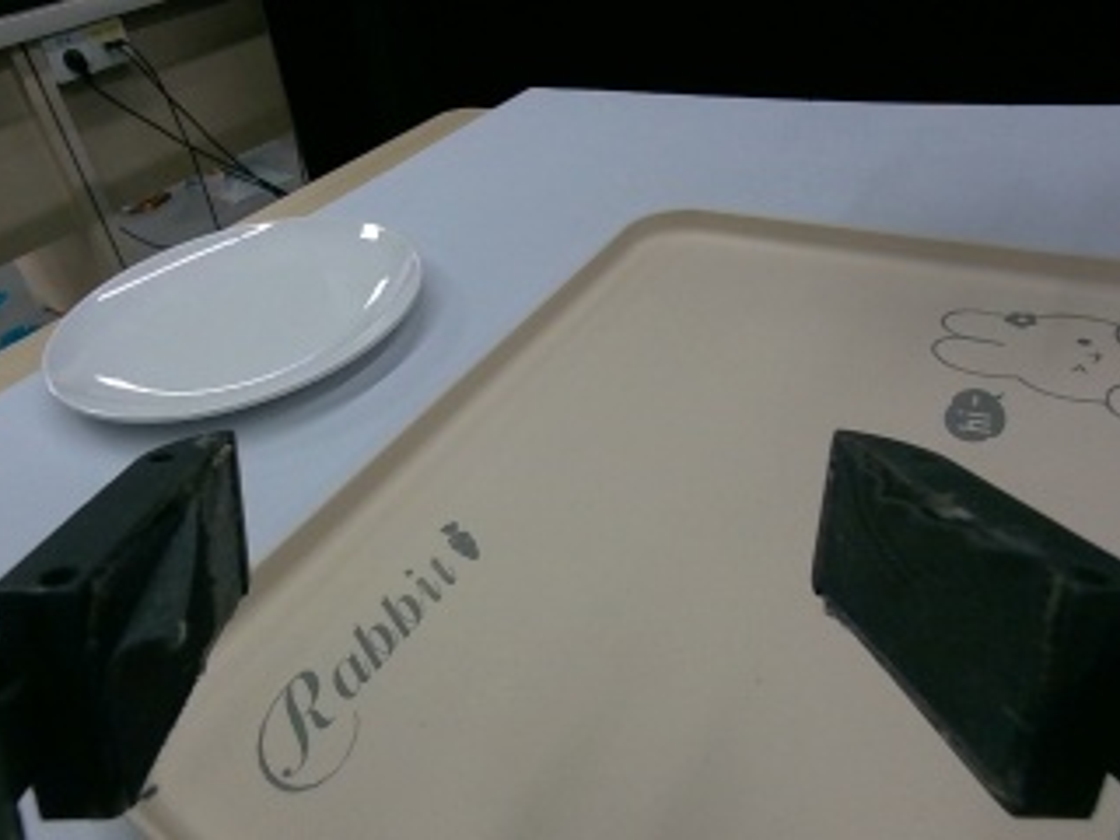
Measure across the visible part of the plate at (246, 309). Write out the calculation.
True size ≈ 19.7 cm
Opposite edges: (46, 381), (418, 257)
Size in the image = √((418 − 46)² + (381 − 257)²) = 392 px
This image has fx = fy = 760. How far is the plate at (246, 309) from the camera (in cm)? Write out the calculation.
Depth = focal length × true size / size in the image = 760 × 19.7 / 392 = 38.2 cm
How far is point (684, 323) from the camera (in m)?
0.35
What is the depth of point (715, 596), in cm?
23.1
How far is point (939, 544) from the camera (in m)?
0.07
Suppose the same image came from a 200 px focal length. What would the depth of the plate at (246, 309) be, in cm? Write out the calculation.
Depth = focal length × true size / size in the image = 200 × 19.7 / 392 = 10.1 cm
